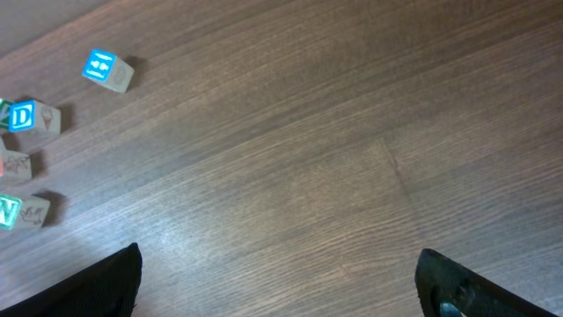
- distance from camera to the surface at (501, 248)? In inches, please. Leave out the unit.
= 9.0
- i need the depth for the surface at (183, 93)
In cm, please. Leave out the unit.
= 30.2
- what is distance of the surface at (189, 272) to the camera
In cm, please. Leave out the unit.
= 26.3
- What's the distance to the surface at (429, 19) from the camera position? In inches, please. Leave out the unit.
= 10.9
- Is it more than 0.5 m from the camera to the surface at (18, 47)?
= no
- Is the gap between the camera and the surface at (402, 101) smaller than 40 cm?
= yes
